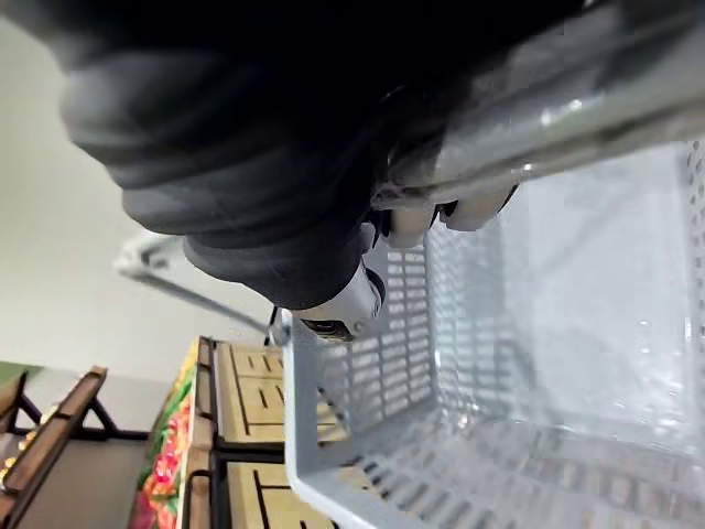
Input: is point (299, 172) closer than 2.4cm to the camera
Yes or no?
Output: No.
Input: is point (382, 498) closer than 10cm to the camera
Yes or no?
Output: No.
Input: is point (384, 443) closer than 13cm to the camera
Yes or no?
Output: No.
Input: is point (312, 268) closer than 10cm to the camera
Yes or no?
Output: Yes.
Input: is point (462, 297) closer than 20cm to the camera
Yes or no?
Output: No.
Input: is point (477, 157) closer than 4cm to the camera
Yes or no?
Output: No.
